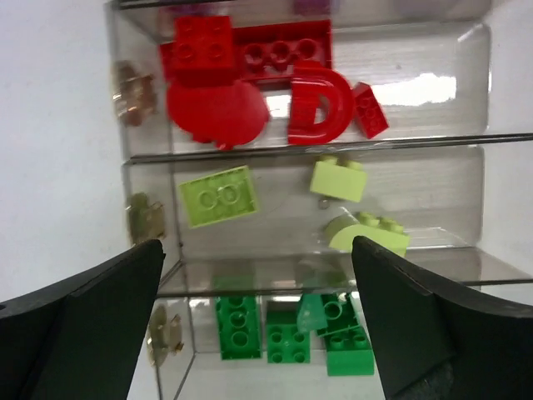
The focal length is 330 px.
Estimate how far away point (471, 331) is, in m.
0.062
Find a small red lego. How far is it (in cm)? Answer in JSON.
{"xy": [204, 53], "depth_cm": 17.5}
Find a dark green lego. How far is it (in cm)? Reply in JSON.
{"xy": [287, 345], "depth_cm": 23.2}
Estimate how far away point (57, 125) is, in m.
0.238
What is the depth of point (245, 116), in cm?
19.5
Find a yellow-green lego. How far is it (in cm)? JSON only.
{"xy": [381, 229], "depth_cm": 20.4}
